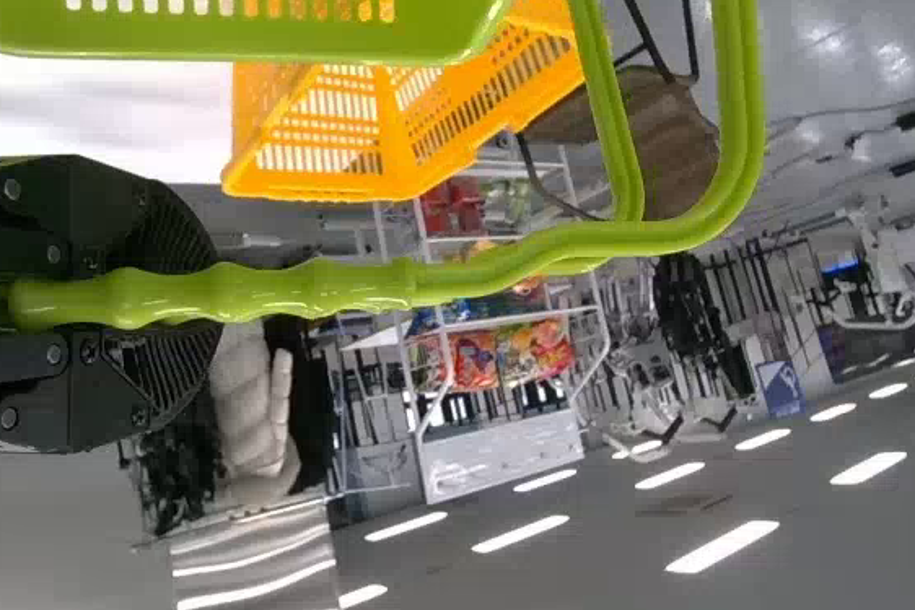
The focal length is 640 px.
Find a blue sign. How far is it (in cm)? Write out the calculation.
Position in the image: (782, 389)
Edges: (774, 361), (789, 415)
Span in the image = sqrt((789 - 774)**2 + (415 - 361)**2) = 56 px
Real span ~ 55.3 cm
Distance from the camera = focal length * real span / span in the image = 640 * 55.3 / 56 = 632.0 cm
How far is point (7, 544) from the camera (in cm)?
351.4
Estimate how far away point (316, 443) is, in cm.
373.9
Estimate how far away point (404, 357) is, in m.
2.15
